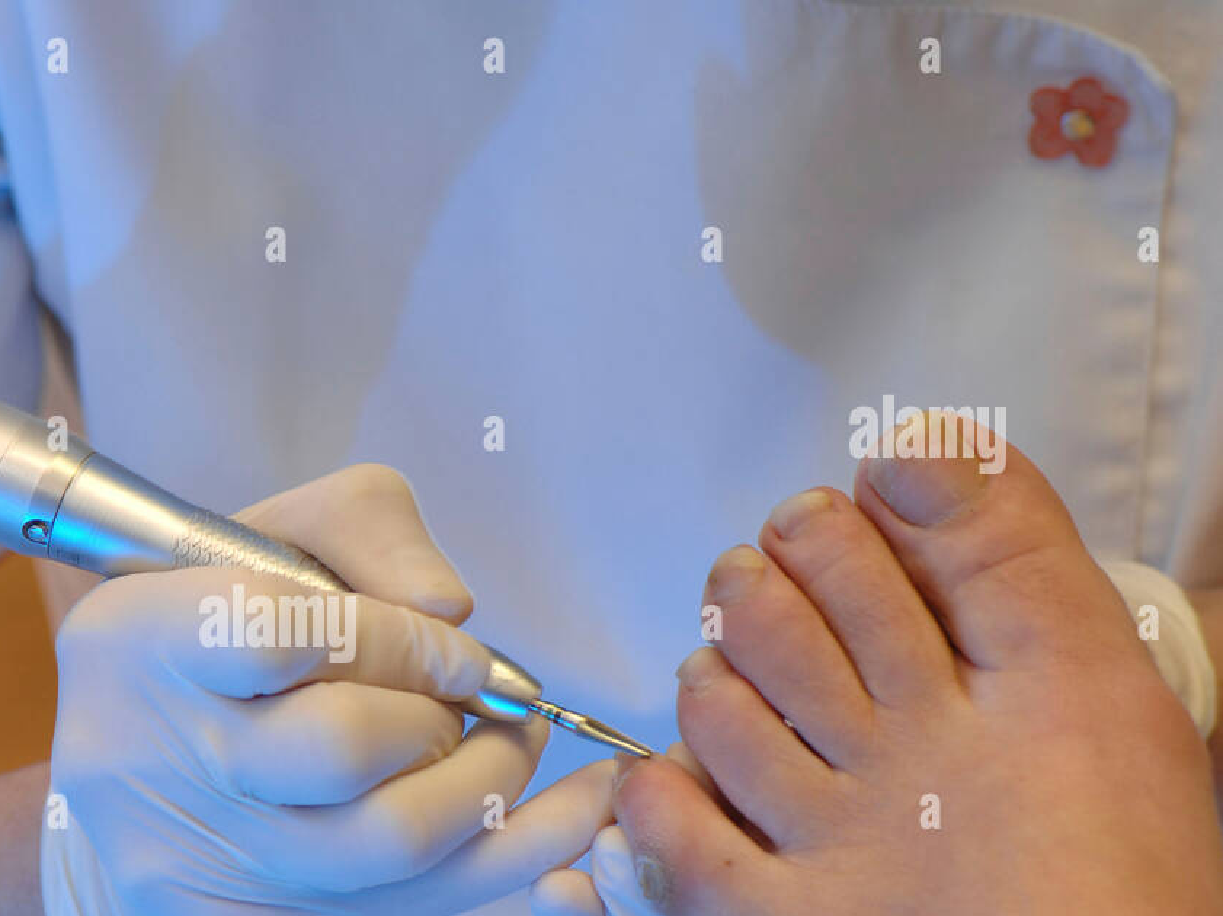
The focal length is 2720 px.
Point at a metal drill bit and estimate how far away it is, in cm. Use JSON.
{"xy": [588, 729], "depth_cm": 37.2}
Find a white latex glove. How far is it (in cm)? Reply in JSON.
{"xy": [279, 785], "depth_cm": 35.6}
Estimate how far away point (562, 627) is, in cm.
42.1
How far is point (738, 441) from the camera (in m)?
0.414
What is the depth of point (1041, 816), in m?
0.370
